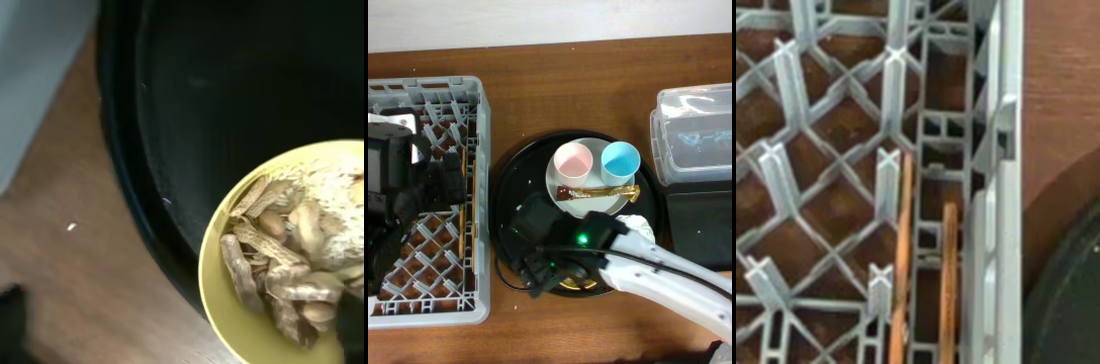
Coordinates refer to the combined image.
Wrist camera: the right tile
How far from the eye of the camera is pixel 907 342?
381mm

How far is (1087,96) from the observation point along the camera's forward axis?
1.512 feet

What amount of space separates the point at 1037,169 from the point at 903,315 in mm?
125

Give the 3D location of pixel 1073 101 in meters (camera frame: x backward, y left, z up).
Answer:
(-0.459, -0.096, 0.049)

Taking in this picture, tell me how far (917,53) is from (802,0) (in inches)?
2.91

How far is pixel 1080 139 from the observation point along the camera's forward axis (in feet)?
1.472

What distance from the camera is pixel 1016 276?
0.310 m

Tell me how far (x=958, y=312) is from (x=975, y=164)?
79mm

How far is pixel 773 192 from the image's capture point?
379mm

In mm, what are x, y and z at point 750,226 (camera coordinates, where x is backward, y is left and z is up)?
(-408, 93, -25)

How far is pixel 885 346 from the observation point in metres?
0.380

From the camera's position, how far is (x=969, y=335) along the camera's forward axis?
0.360 m

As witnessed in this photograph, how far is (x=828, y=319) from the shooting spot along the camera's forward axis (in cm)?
38.7

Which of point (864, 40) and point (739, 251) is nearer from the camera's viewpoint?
point (739, 251)

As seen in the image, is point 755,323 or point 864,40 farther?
point 864,40

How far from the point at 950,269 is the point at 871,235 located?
0.048m
